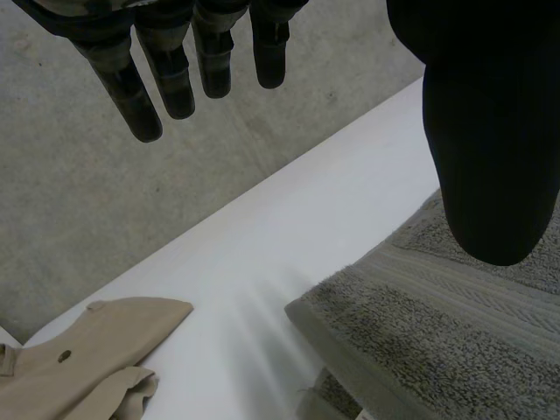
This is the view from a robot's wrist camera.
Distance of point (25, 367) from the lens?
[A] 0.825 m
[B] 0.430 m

B

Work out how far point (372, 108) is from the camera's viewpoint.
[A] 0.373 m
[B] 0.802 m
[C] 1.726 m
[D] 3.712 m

B

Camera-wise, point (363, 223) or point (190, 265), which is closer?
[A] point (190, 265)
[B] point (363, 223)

B

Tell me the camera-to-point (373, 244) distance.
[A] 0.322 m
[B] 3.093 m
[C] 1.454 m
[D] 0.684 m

A

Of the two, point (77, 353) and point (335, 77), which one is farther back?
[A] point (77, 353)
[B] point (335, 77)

B

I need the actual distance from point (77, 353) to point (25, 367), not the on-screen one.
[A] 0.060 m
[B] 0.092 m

B

